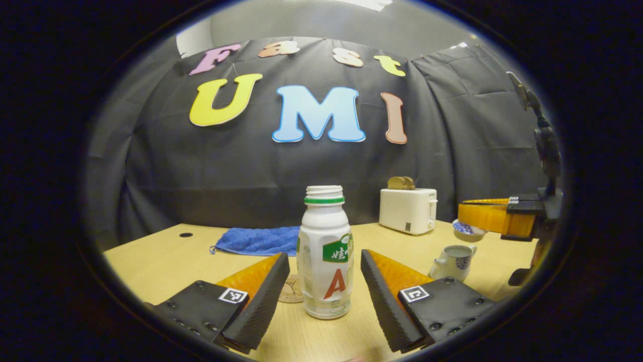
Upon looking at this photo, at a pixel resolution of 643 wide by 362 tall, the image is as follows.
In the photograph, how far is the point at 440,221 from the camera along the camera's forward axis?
58.4 cm

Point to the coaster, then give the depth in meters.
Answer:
(291,292), 0.201 meters

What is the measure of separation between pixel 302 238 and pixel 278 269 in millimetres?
40

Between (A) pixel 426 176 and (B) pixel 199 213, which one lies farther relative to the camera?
(A) pixel 426 176

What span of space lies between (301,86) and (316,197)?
710 mm

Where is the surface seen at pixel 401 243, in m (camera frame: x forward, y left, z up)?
(0.423, -0.232, -0.205)

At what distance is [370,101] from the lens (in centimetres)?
70.2

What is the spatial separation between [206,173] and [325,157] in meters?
0.497

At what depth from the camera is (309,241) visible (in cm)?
13.0

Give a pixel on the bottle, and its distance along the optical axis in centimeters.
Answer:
[325,254], 12.7 centimeters

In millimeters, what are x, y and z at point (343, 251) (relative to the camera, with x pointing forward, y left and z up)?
(132, -17, -67)

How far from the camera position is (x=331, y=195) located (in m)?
0.140

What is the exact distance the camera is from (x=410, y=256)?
0.324 meters

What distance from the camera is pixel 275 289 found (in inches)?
3.47

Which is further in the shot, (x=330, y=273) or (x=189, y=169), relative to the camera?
(x=189, y=169)

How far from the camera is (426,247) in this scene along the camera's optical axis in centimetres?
35.8

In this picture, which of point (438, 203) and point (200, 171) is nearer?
point (200, 171)

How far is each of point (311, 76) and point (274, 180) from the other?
0.602 m

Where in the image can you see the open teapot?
[452,261]

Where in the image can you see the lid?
(467,231)

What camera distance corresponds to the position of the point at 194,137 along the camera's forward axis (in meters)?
0.498
